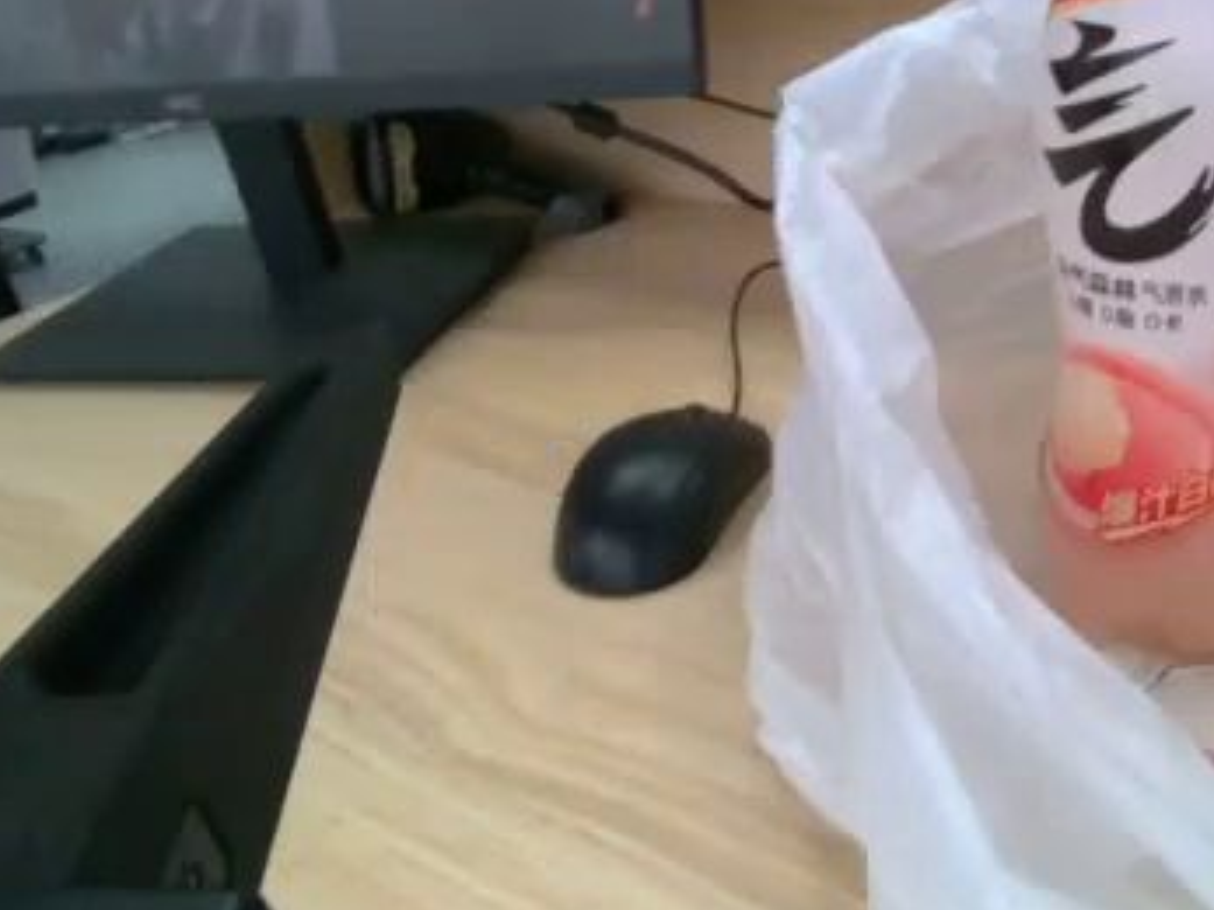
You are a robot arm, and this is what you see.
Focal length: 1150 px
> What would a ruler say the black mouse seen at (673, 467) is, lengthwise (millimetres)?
Approximately 75 millimetres.
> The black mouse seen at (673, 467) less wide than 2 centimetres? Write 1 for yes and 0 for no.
0
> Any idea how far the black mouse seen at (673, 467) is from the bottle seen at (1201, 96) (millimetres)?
About 198 millimetres.
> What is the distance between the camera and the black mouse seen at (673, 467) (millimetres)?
Estimated at 367 millimetres.
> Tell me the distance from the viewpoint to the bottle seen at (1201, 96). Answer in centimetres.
Around 23 centimetres.
